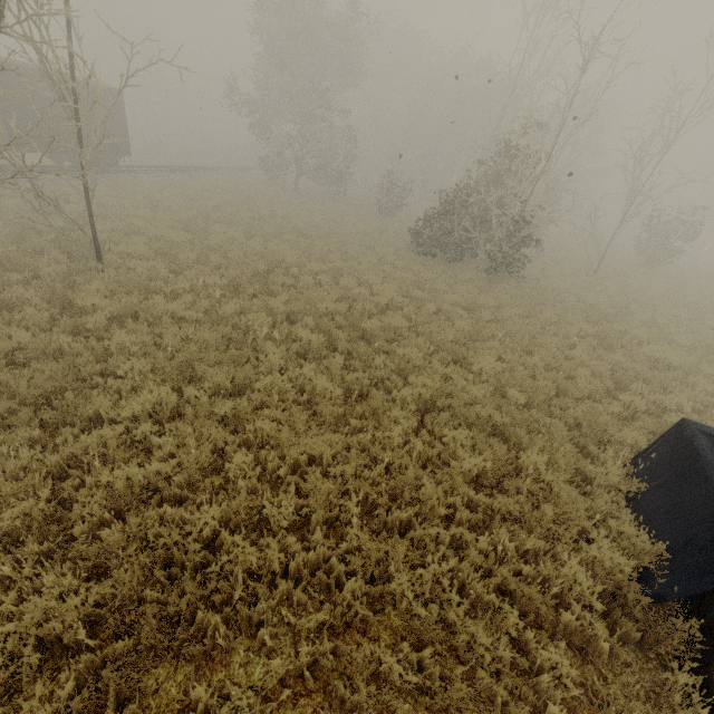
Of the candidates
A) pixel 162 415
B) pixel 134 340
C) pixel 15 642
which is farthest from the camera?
pixel 134 340

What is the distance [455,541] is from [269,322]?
20.5 feet

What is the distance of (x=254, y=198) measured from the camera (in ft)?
85.4

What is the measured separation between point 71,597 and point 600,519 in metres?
6.89

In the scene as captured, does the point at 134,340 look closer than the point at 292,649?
No

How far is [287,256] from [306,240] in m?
4.43

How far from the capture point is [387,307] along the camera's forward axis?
1233 centimetres

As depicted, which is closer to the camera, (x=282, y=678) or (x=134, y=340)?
(x=282, y=678)

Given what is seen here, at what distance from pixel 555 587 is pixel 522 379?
199 inches

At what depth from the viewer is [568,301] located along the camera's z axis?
15367 millimetres

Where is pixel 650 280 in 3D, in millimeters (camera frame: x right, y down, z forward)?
(18309, -4760, 22234)

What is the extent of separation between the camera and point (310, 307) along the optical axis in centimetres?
1046

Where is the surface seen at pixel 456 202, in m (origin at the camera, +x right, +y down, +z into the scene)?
(4.73, -7.32, 16.91)

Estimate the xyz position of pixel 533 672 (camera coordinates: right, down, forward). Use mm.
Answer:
(1846, 3290, 3727)

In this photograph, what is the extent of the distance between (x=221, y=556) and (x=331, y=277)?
33.8 feet

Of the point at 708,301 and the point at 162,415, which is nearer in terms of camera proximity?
the point at 162,415

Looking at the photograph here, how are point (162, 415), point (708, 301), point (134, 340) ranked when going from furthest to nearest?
point (708, 301) → point (134, 340) → point (162, 415)

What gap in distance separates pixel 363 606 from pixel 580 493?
4.44 meters

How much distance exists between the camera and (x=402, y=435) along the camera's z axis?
608 cm

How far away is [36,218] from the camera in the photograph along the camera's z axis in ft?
45.4

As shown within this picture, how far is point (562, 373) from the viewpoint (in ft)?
31.8

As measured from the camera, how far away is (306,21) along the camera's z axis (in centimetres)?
2459
